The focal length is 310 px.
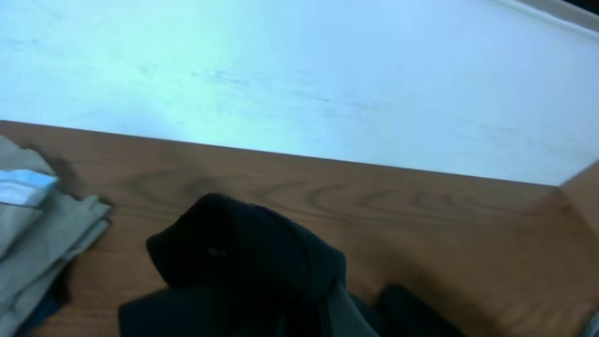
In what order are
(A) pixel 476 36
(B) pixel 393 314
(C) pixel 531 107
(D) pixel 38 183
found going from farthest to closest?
1. (C) pixel 531 107
2. (A) pixel 476 36
3. (B) pixel 393 314
4. (D) pixel 38 183

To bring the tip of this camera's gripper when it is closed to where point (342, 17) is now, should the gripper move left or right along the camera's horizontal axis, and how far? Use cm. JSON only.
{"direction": "right", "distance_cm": 5.7}

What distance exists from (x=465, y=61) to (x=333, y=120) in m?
0.243

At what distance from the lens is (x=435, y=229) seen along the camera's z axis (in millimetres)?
607

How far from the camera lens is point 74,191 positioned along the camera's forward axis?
0.422 metres

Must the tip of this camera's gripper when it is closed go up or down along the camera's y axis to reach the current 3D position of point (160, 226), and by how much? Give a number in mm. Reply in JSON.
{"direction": "down", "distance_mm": 47}

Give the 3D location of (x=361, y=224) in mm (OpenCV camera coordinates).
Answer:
(108, 100, 554)

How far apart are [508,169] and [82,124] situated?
36.70 inches

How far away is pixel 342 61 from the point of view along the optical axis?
0.476 meters

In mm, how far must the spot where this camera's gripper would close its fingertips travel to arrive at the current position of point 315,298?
19

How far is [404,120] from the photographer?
1.934 feet

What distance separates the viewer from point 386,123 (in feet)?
1.923

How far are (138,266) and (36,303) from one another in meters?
0.107

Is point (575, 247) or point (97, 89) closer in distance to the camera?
point (97, 89)

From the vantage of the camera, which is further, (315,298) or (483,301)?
(483,301)

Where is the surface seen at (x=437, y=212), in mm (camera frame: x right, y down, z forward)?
(287, 93, 643)

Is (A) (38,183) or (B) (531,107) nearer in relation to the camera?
(A) (38,183)

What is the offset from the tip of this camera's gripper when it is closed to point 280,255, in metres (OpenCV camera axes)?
(-0.005, -0.009, -0.008)

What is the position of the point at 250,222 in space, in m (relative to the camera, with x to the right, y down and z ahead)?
(-0.016, 0.017, 0.095)

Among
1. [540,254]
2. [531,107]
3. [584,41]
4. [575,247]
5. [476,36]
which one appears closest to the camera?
[476,36]

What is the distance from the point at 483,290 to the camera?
0.545 metres

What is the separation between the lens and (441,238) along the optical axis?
0.596m

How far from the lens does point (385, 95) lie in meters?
0.536

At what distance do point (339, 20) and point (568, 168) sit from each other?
800mm

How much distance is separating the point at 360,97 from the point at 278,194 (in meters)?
0.222

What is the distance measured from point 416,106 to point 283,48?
0.903 feet

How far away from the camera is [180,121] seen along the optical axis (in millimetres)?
510
